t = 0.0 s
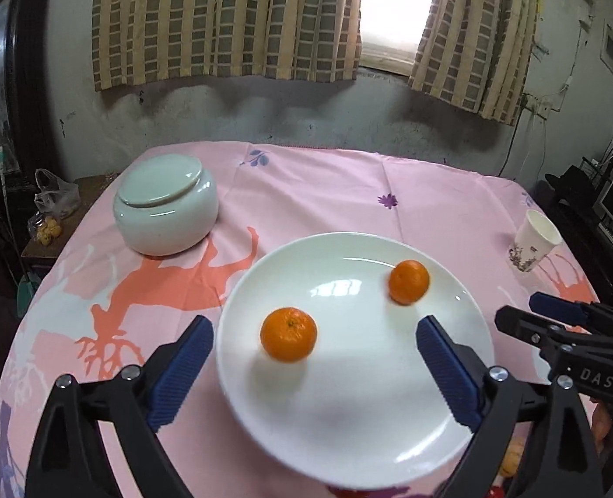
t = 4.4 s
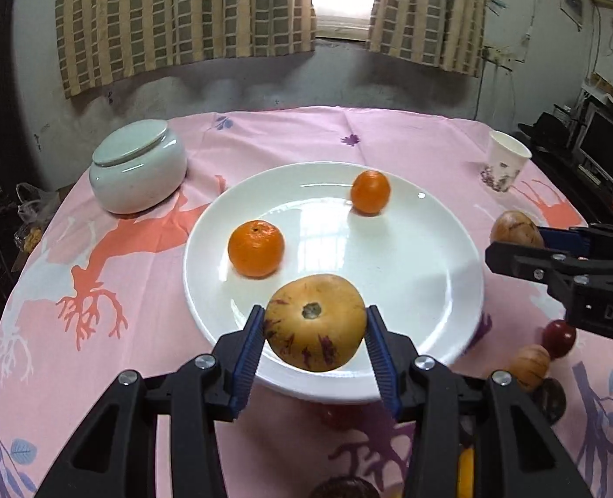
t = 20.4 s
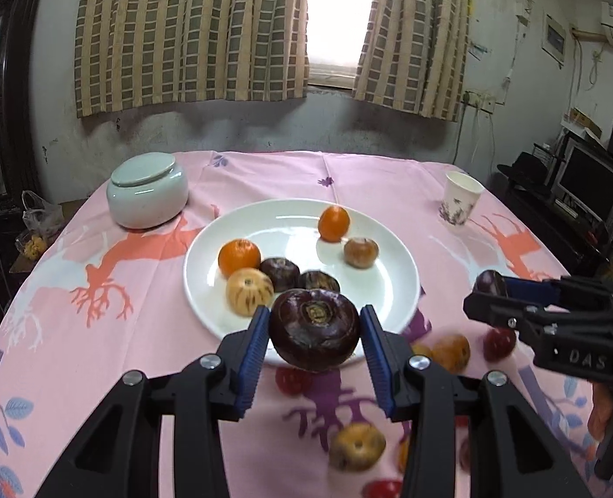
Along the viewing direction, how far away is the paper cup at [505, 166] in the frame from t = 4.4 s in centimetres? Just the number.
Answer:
28.6
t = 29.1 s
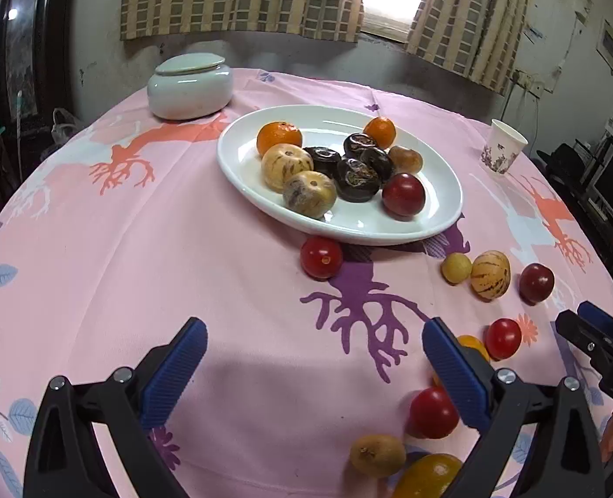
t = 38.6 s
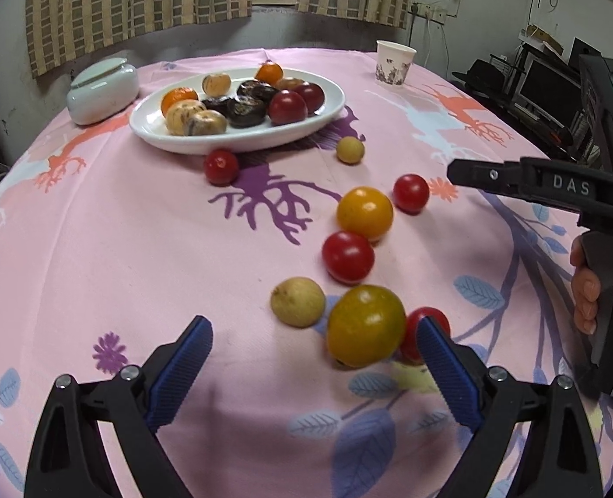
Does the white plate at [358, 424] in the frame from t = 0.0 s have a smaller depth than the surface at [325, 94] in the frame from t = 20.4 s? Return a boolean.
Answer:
true
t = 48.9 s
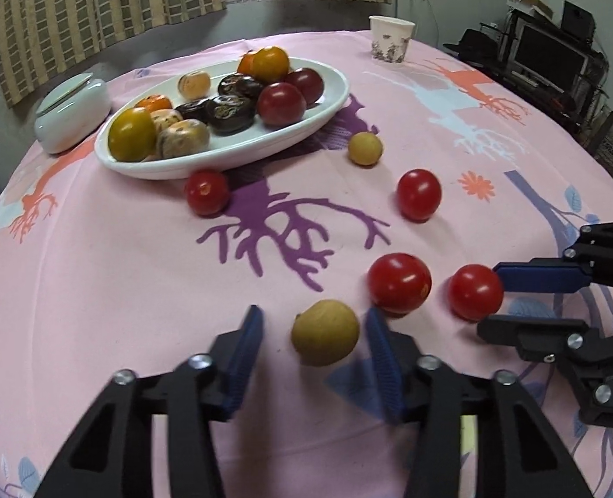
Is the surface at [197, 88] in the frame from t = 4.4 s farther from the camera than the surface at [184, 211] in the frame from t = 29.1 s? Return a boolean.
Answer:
true
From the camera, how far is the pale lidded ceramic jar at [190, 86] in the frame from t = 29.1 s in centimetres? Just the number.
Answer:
29.0
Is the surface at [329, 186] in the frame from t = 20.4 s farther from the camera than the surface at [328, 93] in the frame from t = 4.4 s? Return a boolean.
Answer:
false
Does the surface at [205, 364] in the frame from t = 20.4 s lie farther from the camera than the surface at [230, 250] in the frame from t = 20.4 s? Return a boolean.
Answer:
false
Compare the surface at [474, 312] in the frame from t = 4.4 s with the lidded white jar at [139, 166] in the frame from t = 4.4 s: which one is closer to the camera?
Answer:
surface at [474, 312] in the frame from t = 4.4 s
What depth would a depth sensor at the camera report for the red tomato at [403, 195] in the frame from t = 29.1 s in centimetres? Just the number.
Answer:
21.3
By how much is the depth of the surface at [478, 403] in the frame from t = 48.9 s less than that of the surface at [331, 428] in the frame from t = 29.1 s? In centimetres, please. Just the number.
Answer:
6.4
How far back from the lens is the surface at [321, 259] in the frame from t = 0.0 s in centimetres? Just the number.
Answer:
28.8
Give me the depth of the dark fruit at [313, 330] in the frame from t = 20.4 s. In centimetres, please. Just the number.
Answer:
10.0
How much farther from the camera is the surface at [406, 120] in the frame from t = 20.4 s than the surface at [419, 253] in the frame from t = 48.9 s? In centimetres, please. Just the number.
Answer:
83.4
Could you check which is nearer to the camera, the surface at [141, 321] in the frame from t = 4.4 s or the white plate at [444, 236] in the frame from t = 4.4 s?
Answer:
surface at [141, 321] in the frame from t = 4.4 s
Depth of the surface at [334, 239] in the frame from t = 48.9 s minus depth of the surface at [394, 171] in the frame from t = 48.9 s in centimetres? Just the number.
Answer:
-3.6
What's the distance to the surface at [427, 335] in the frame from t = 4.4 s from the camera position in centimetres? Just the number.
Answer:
18.6
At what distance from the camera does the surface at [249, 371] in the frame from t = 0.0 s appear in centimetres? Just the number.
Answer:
20.1
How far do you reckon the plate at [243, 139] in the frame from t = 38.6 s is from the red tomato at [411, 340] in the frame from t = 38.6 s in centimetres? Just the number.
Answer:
18.3
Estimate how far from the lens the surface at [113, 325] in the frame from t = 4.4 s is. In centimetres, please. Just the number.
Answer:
18.3
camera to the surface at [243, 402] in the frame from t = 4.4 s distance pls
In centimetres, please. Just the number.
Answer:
7.4
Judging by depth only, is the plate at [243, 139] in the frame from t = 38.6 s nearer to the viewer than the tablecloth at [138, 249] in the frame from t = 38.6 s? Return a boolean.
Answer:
false
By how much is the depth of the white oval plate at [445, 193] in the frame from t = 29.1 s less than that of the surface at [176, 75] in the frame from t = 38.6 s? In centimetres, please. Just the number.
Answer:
12.7
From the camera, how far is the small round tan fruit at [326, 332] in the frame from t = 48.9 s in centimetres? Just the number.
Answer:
10.3
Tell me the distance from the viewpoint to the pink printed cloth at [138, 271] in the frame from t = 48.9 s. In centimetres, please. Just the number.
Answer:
14.0
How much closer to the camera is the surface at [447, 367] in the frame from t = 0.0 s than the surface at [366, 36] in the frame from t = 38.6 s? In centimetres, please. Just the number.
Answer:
79.6
